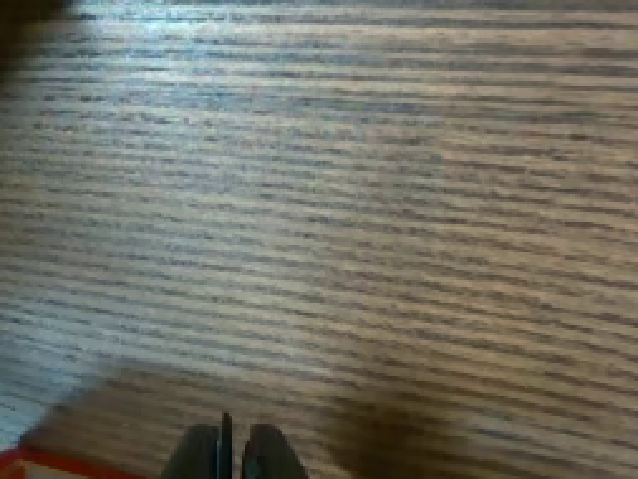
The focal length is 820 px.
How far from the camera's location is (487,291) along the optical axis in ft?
0.331

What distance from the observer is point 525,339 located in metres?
0.101

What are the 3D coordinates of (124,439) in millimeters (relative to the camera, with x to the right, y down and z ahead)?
(-30, 31, 127)

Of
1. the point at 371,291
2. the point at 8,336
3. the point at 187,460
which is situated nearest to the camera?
the point at 187,460

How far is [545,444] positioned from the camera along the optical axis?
10.5 cm

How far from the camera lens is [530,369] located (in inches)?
4.03

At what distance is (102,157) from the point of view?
4.43 inches

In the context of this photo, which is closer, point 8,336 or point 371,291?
point 371,291

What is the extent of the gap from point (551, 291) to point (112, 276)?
0.197ft

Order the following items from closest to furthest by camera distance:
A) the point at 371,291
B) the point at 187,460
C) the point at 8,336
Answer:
the point at 187,460 < the point at 371,291 < the point at 8,336

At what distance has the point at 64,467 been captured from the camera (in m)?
0.130

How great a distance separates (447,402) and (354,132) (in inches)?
1.42

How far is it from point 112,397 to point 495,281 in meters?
0.061

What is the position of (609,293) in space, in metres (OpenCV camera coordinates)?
(0.032, 0.006, 0.096)

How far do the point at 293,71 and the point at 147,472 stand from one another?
6.7 cm

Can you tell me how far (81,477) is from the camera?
128mm

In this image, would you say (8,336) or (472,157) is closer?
(472,157)

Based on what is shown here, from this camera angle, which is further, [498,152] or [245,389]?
[245,389]

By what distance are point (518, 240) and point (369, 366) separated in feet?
0.085

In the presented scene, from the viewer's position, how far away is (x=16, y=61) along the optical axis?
0.367 feet

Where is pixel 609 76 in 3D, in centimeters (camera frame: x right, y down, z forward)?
(3.0, -1.7, 8.9)

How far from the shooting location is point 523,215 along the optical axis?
0.317 feet
